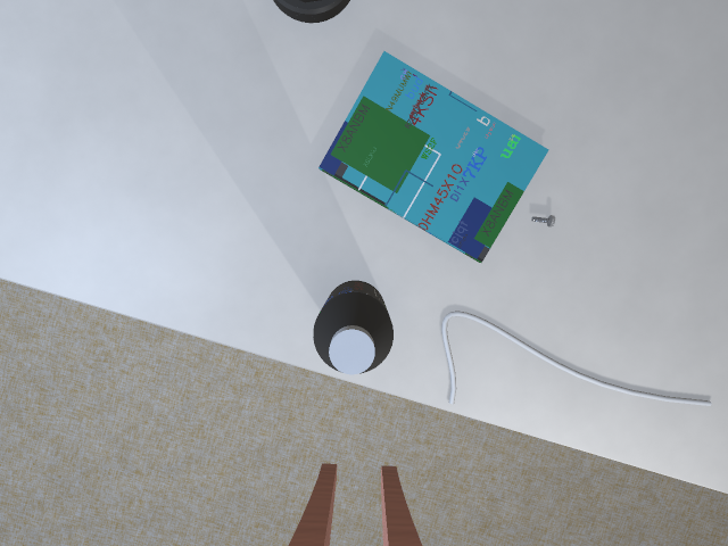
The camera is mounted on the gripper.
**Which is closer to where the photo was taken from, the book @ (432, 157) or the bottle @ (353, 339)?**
The bottle

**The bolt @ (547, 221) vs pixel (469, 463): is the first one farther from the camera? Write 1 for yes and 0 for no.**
0

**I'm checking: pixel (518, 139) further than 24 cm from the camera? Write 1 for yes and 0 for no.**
1

